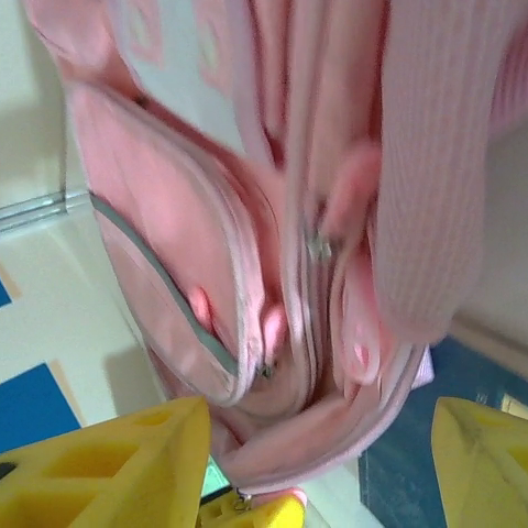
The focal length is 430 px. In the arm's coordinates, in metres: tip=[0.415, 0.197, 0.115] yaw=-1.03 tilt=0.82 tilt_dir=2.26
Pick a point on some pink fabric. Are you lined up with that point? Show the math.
Pink fabric: pixel (296, 242)
Spot straight below the gripper: (430, 333)
Offset right in the picture ≈ -0.050 m
Offset up in the picture ≈ 0.009 m
Picture right, in the arm's axes = (cos(yaw), sin(yaw)) = (cos(-1.03), sin(-1.03)) = (0.515, -0.857)
Picture up, in the arm's axes = (-sin(yaw), cos(yaw)) = (0.857, 0.515)
Move = offset right * picture right + offset up * picture up = -0.050 * (0.515, -0.857) + 0.009 * (0.857, 0.515) = (-0.018, 0.047) m
New position = tip + move = (0.415, 0.197) + (-0.018, 0.047) = (0.397, 0.244) m
Length of the move = sqrt((-0.018)^2 + 0.047^2) = 0.050 m
Lined up (within 0.02 m)? 0.050 >= 0.02, so no
